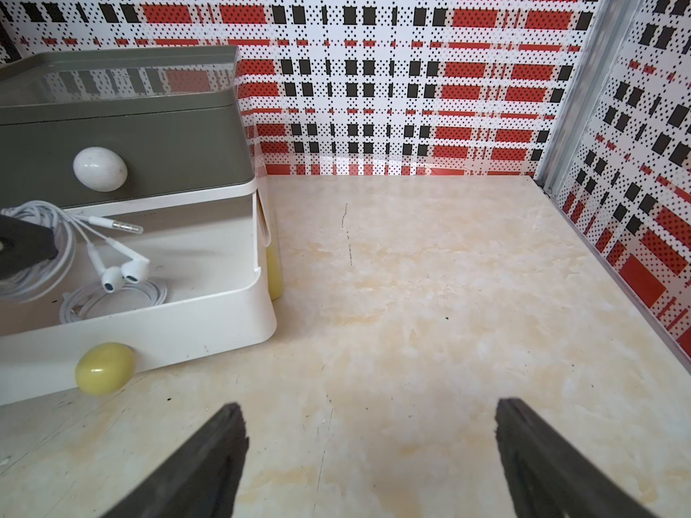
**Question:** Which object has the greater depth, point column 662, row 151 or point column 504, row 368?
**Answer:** Point column 662, row 151.

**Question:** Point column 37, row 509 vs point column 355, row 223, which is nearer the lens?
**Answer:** Point column 37, row 509.

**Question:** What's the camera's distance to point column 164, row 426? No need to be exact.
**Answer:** Around 0.28 meters.

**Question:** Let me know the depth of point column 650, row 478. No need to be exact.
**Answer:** Around 0.22 meters.

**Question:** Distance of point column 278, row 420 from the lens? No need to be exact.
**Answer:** Around 0.27 meters.

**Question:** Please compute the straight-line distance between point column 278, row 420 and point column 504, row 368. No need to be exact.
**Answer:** Around 0.22 meters.

